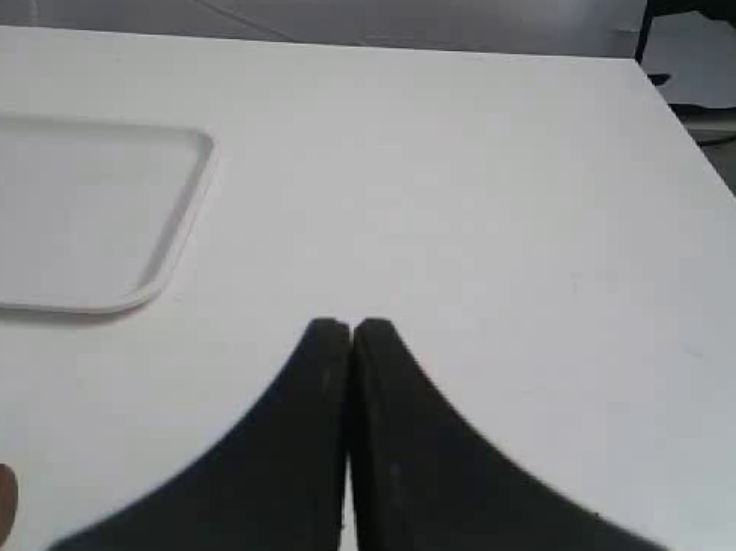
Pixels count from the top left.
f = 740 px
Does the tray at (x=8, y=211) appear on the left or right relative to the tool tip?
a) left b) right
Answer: a
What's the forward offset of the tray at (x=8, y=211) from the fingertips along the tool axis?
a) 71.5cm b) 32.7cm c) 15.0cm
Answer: b
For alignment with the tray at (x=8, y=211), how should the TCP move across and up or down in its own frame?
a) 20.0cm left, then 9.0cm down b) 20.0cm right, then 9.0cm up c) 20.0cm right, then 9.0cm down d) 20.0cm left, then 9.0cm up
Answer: a
